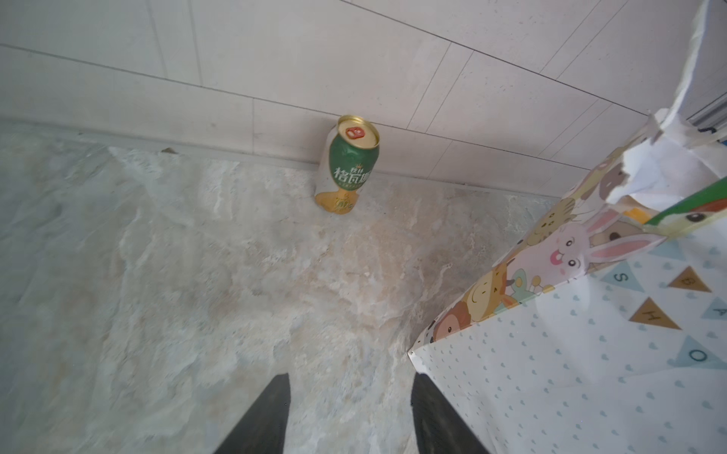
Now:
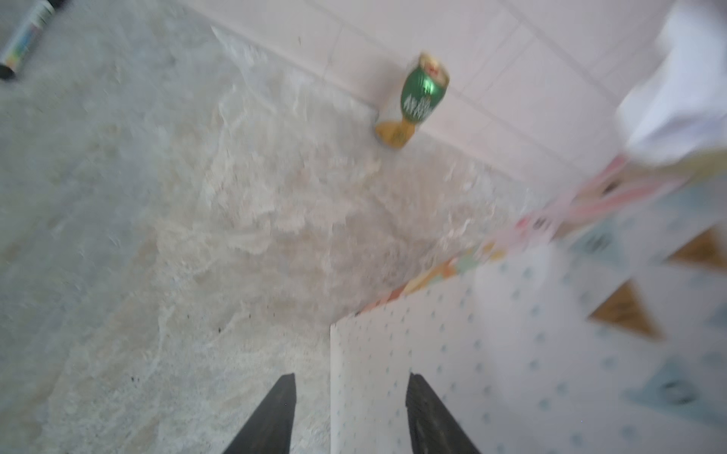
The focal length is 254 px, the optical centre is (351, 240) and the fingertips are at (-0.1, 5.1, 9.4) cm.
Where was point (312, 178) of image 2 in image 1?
[243, 293]
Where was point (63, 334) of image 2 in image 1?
out of view
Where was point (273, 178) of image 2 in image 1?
[193, 315]
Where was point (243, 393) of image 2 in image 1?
out of view
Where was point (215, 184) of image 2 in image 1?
[116, 356]
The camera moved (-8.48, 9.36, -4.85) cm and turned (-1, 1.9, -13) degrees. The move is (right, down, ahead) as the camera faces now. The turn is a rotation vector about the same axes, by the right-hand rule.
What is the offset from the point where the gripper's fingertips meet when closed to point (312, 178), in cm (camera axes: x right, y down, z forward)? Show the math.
Same point in image 1: (243, 293)
Lens distortion: small
With the camera's turn undone = (243, 293) rotated by (1, -1.9, 13) degrees = (224, 262)
Shift in x = 224 − 312 = -88 px
Pixels from centre = 224 − 351 = -127 px
Depth = (focal length × move right − pixels from centre × move ahead) / shift = (254 × (-8.48) − (-127) × (-4.85)) / (-88) = (-2153.92 − 615.95) / (-88) = -2769.87 / (-88) = 31.5 cm
Right of the camera ≈ -4.9 cm
Down from the camera ≈ -7.3 cm
Offset = (right, down, depth) − fingertips = (-4.9, -7.3, 31.5) − (-0.1, 5.1, 9.4) = (-4.8, -12.4, 22.1) cm
Between the fingers? no
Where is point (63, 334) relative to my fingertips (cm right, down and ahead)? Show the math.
Same point in image 1: out of view, so can't triangulate
Estimated depth ≈ 17.1 cm
Right of the camera ≈ -19.5 cm
Down from the camera ≈ 5.9 cm
Offset = (right, down, depth) − fingertips = (-19.5, 5.9, 17.1) − (-0.1, 5.1, 9.4) = (-19.4, 0.8, 7.7) cm
Between the fingers? no
